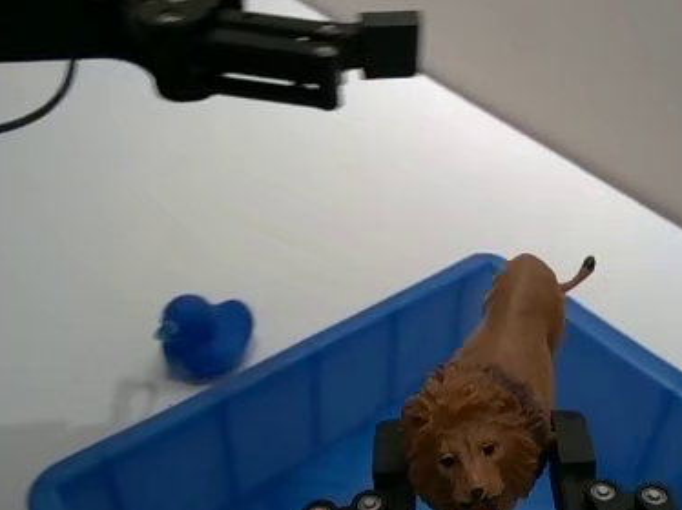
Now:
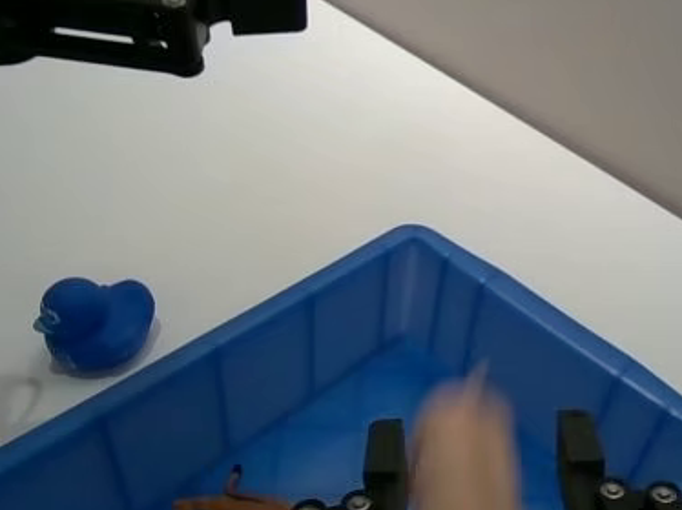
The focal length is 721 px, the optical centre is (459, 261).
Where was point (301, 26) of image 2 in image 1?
[412, 72]
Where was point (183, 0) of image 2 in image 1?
[332, 51]
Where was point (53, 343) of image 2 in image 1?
[169, 352]
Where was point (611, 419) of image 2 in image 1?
[668, 431]
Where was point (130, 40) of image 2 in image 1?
[288, 83]
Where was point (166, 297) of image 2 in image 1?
[264, 317]
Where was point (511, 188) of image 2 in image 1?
[575, 227]
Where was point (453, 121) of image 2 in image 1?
[521, 166]
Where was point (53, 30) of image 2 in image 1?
[225, 76]
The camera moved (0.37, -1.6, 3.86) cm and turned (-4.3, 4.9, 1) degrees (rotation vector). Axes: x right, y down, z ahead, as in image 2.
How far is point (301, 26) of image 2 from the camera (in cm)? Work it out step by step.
In image 1: (412, 72)
Lens distortion: small
Without the rotation = (412, 72) rotated by (4.3, -4.9, -1) degrees = (344, 12)
Disparity in x = 344 - 301 = 43 px
Pixels from centre = 344 - 459 = -115 px
Depth = (focal length × move right - pixels from centre × move ahead) / disparity = (721 × 0.37 - (-115) × 3.86) / 43 = (266.77 - (-443.9)) / 43 = 710.67 / 43 = 16.5 cm
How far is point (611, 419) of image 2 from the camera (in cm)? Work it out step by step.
In image 1: (668, 431)
Lens distortion: small
Without the rotation = (668, 431) rotated by (4.3, -4.9, -1) degrees = (602, 369)
Disparity in y = 369 - 419 = -50 px
Pixels from centre = 369 - 261 = 108 px
Depth = (focal length × move down - pixels from centre × move ahead) / disparity = (721 × (-1.6) - 108 × 3.86) / (-50) = (-1153.6 - 416.88) / (-50) = -1570.48 / (-50) = 31.4 cm
